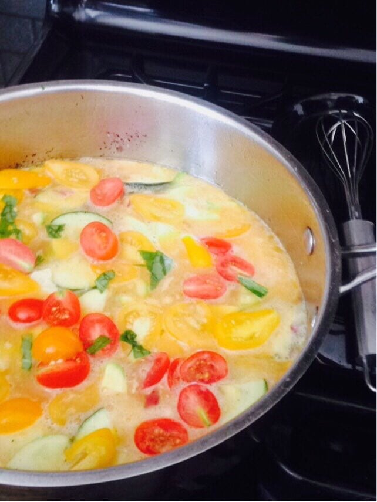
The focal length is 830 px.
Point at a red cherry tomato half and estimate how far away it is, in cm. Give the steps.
Location: (64, 372)
Edge pixels: (37, 380), (90, 365)
Span in pixels = sqrt((90 - 37)**2 + (380 - 365)**2) = 55 px
Physical span ~ 3.4 cm
Depth = focal length * physical span / span in pixels = 830 * 3.4 / 55 = 51.3 cm
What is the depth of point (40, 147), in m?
0.645
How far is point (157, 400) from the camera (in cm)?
50.7
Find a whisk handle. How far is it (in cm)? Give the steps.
Location: (363, 290)
Edge pixels: (357, 220), (367, 357)
Span in pixels = sqrt((367 - 357)**2 + (357 - 220)**2) = 137 px
Physical span ~ 8.4 cm
Depth = focal length * physical span / span in pixels = 830 * 8.4 / 137 = 50.9 cm
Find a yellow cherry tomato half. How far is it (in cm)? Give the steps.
Location: (246, 329)
Edge pixels: (216, 337), (279, 319)
Span in pixels = sqrt((279 - 216)**2 + (337 - 319)**2) = 66 px
Physical span ~ 4.3 cm
Depth = focal length * physical span / span in pixels = 830 * 4.3 / 66 = 54.1 cm
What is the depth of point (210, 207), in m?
0.638
